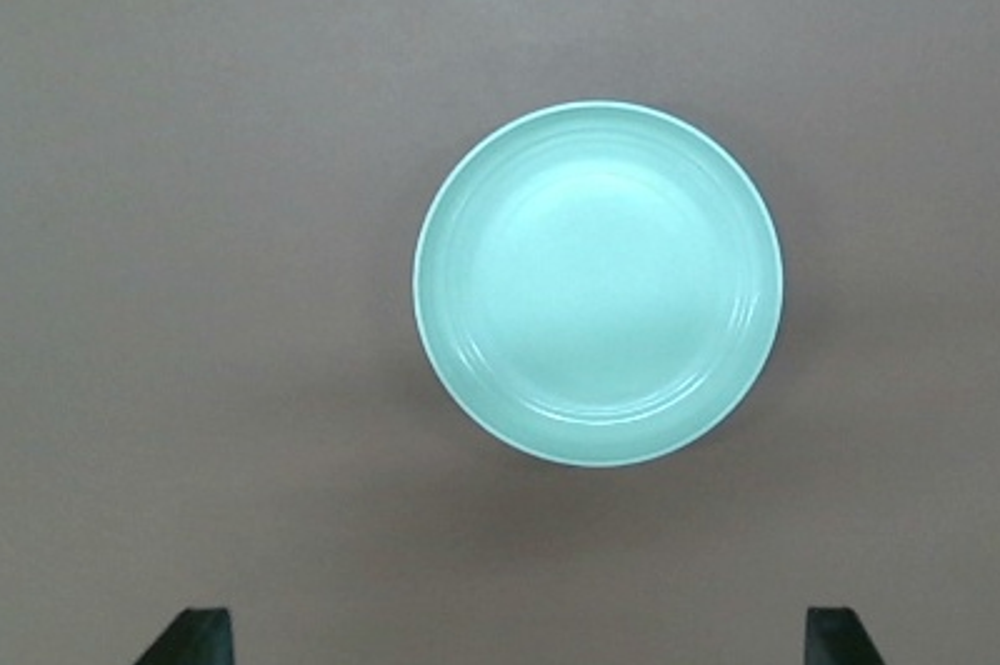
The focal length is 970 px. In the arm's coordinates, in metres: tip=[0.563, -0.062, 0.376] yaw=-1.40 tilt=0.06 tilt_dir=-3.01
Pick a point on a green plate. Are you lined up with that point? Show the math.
Green plate: at (596, 283)
Going straight down, the gripper lands at: (566, 275)
Offset right in the image ≈ 0.016 m
Offset up in the image ≈ -0.005 m
Image right, in the arm's axes = (cos(yaw), sin(yaw)) = (cos(-1.40), sin(-1.40)) = (0.170, -0.985)
Image up, in the arm's axes = (-sin(yaw), cos(yaw)) = (0.985, 0.170)
Move = offset right * image right + offset up * image up = 0.016 * (0.170, -0.985) + (-0.005) * (0.985, 0.170) = (-0.002, -0.017) m
New position = tip + move = (0.563, -0.062) + (-0.002, -0.017) = (0.561, -0.079) m
Length of the move = sqrt((-0.002)^2 + (-0.017)^2) = 0.017 m
Lined up (within 0.02 m)? 0.017 < 0.02, so yes
